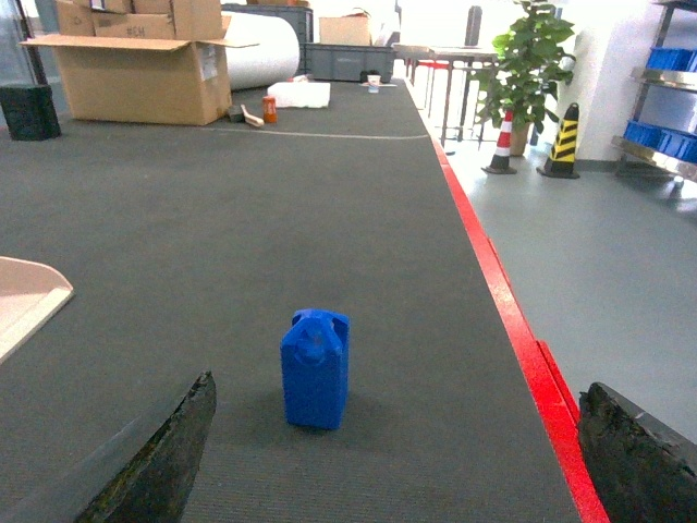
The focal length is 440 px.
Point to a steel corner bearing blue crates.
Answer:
(660, 76)

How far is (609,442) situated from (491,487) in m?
0.258

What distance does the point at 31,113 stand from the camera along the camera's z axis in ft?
3.873

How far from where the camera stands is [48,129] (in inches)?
48.29

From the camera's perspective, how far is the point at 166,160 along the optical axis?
1065 mm

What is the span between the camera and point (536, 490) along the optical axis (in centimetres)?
30.8

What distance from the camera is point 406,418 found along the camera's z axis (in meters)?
0.364

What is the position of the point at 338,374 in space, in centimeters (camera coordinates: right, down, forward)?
(-1.3, 7.6, 31.5)

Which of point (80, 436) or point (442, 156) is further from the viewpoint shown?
point (442, 156)

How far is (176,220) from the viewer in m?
0.749

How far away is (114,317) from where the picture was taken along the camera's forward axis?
1.592 ft

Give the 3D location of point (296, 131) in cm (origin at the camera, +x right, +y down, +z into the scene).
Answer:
(-19.6, -45.0, 142.1)

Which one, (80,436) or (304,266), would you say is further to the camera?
(304,266)

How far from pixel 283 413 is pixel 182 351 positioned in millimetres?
140

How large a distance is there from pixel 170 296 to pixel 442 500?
0.389m

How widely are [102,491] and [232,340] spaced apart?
0.407m

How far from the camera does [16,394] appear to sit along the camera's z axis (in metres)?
0.377
